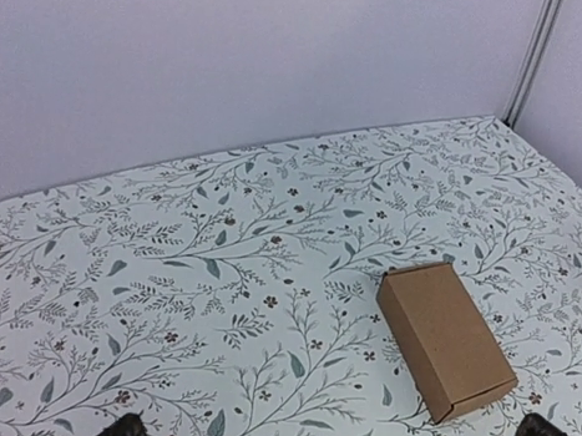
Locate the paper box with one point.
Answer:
[445, 338]

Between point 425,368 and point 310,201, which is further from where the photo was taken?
point 310,201

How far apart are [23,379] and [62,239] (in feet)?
0.72

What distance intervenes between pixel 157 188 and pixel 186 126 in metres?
0.11

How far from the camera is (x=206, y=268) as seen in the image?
0.55m

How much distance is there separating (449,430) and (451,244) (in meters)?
0.29

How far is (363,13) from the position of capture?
0.66 metres

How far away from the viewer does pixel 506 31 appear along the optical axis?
2.609 feet

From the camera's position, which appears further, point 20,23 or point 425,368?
point 20,23

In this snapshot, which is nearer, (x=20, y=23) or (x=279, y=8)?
(x=20, y=23)

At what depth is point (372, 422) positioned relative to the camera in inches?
15.90

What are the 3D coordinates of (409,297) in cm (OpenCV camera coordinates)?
(13.5, 9.1, 46.8)

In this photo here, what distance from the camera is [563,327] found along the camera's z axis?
0.50 meters

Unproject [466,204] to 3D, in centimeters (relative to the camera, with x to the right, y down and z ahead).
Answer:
(29.9, -2.3, 68.2)

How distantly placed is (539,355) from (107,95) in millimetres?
711

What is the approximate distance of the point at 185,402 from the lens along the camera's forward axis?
1.341 ft

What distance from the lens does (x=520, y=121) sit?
960 mm

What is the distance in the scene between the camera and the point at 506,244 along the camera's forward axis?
0.62 m
